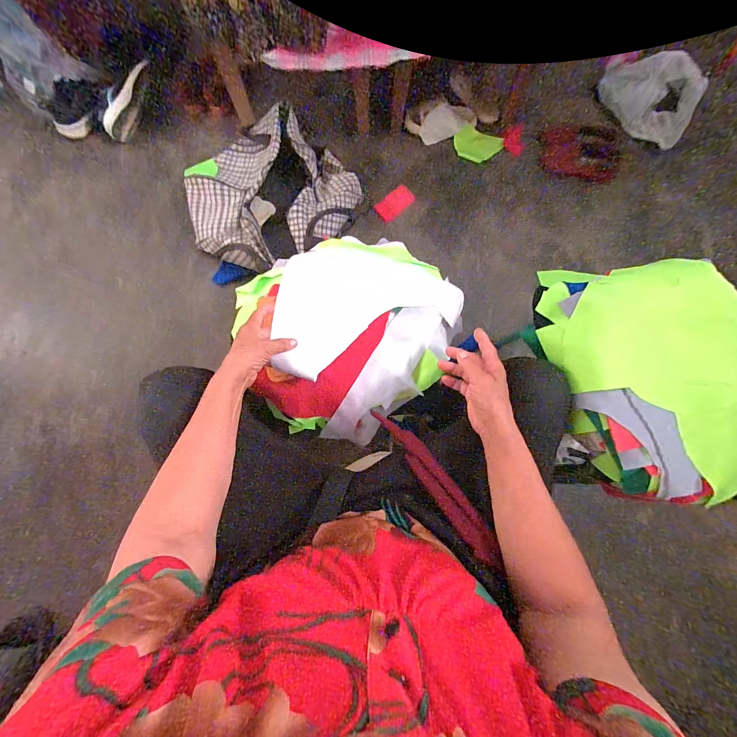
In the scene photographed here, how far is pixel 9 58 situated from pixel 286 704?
66.15 inches

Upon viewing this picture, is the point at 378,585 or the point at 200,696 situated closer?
the point at 200,696

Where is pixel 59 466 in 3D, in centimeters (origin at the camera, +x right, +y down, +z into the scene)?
(-82.9, 26.2, 89.2)

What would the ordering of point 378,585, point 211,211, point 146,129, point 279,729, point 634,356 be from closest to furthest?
point 279,729 → point 378,585 → point 634,356 → point 211,211 → point 146,129

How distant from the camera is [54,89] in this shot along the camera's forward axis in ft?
3.276

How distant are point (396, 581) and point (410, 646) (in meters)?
0.063

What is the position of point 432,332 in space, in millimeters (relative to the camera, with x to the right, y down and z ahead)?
(114, -64, 594)

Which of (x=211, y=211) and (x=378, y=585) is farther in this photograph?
(x=211, y=211)

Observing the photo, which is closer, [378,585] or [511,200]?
[378,585]

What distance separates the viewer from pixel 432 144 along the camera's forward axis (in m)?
1.109

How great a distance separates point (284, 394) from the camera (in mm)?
593

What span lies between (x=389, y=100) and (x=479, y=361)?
1.003 meters

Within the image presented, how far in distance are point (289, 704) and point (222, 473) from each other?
0.275 metres

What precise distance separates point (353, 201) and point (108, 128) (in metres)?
0.793

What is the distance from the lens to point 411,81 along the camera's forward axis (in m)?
1.010

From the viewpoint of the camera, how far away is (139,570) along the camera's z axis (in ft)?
0.906

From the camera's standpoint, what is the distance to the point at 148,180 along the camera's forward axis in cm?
113.3

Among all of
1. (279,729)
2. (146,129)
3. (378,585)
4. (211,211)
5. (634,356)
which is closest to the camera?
(279,729)

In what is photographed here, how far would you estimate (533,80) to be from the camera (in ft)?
3.390

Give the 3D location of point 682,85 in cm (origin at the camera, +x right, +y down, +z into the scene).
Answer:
(100.8, -90.8, 106.7)

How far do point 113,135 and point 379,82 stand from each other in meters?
0.839

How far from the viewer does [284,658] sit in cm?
21.4

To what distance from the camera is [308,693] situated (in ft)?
0.619
